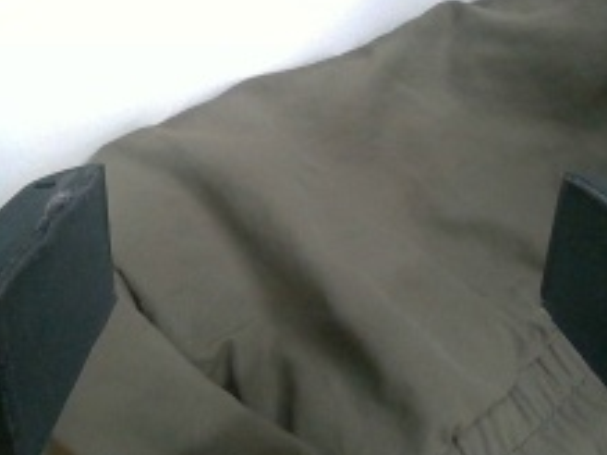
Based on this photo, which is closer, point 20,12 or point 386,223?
point 20,12

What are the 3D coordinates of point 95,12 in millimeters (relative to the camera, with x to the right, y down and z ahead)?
(-54, -56, 149)

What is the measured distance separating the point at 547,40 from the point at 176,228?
15.1 cm

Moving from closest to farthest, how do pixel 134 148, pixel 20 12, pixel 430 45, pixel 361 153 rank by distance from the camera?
pixel 20 12
pixel 134 148
pixel 361 153
pixel 430 45

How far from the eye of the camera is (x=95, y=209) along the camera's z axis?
86 millimetres

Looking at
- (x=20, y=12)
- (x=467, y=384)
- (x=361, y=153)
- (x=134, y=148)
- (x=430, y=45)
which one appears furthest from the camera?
(x=430, y=45)

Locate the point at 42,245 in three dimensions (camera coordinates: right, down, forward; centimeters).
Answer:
(-3.2, 0.2, 7.2)

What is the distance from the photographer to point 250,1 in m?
0.18

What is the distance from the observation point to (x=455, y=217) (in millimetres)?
203

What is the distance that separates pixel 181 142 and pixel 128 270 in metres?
0.04

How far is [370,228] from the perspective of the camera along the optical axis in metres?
0.19

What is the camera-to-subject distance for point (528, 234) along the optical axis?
0.20 metres

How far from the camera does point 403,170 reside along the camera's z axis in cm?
21.1

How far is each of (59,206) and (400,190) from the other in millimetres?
145

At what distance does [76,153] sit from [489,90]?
153mm

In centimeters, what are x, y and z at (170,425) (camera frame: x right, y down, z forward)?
(-3.0, 4.4, 13.6)

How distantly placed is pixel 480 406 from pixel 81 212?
0.12 meters

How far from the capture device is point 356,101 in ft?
0.70

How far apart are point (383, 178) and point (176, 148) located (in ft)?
0.24

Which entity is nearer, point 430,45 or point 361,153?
point 361,153

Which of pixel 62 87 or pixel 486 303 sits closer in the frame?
pixel 62 87

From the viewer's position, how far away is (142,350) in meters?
0.14

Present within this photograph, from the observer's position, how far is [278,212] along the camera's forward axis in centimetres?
16.9
